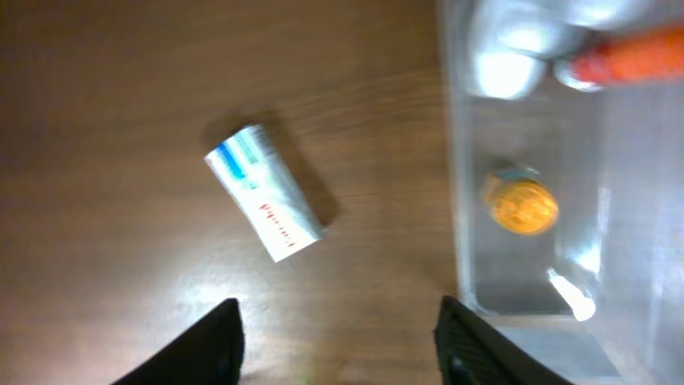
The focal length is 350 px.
| camera range to point [236, 63] | 32.1 cm |
| distance from camera to point [446, 89] | 28.9 cm |
| measured depth of point [430, 114] | 29.7 cm |
| point [342, 342] depth value | 37.9 cm |
